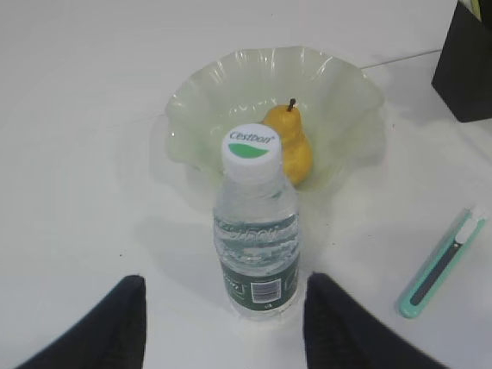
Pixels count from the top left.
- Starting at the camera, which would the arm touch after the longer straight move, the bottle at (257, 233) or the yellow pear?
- The yellow pear
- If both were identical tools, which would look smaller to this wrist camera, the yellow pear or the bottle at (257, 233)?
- The yellow pear
